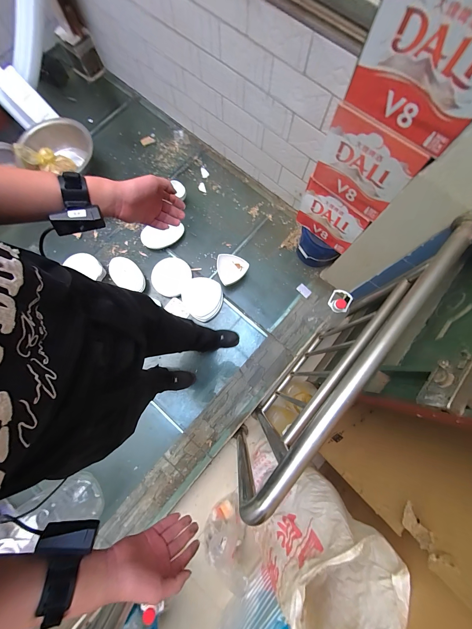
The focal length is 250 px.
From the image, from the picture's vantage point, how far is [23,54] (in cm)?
171.7

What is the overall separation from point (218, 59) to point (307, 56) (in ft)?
1.58

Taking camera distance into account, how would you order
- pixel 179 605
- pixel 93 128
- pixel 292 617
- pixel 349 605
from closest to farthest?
1. pixel 292 617
2. pixel 349 605
3. pixel 179 605
4. pixel 93 128

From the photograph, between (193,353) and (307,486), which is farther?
(193,353)

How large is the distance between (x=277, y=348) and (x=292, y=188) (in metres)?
0.94

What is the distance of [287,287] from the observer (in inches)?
58.73

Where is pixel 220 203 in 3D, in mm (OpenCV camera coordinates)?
(-100, -714, 1598)

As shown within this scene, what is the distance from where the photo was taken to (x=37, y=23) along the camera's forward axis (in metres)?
1.63

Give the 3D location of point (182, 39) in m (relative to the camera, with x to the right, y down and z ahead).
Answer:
(-0.253, -1.307, 1.183)

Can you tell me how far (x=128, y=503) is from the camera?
123.0 centimetres

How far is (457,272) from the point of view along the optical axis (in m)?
0.87

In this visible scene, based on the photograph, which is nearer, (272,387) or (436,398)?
(436,398)

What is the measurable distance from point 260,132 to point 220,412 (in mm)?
1486

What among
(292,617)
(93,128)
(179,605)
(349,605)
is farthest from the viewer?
(93,128)

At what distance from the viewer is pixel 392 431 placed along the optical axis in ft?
3.75

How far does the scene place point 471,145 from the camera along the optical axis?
581mm

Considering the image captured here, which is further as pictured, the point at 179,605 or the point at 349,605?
the point at 179,605

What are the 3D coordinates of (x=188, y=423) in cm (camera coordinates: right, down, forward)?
(-25.4, 58.2, 132.7)

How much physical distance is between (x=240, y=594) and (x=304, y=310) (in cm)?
130.6

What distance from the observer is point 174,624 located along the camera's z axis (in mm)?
1338

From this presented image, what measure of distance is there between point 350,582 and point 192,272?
1458mm

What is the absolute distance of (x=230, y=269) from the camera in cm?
146.8

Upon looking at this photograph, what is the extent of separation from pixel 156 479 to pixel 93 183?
1381mm
